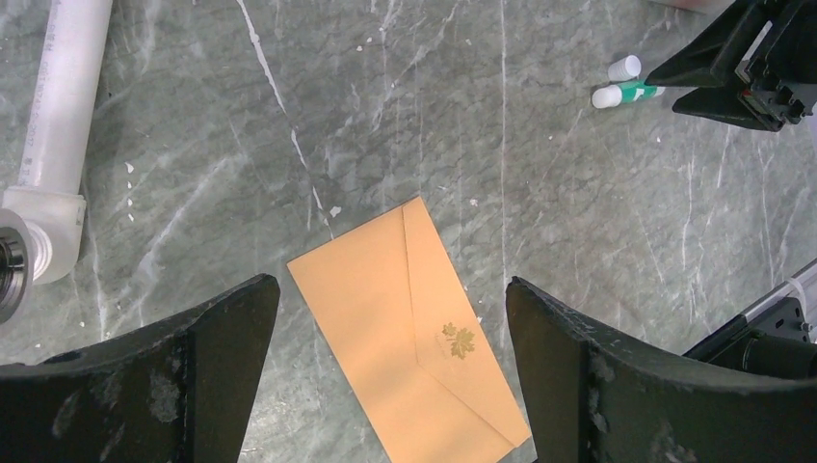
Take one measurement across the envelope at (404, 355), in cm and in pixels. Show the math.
True size ~ 11.0 cm
Edges: (350, 384), (477, 319)
Apparent size = sqrt((477 - 350)**2 + (384 - 319)**2) = 143 px
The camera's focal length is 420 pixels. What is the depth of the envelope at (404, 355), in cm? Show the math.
Depth = focal length * true size / apparent size = 420 * 11.0 / 143 = 32.3 cm
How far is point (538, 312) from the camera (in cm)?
11.2
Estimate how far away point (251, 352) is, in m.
0.125
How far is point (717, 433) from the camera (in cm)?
5.2
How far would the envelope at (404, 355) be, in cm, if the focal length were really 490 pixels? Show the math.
Depth = focal length * true size / apparent size = 490 * 11.0 / 143 = 37.7 cm
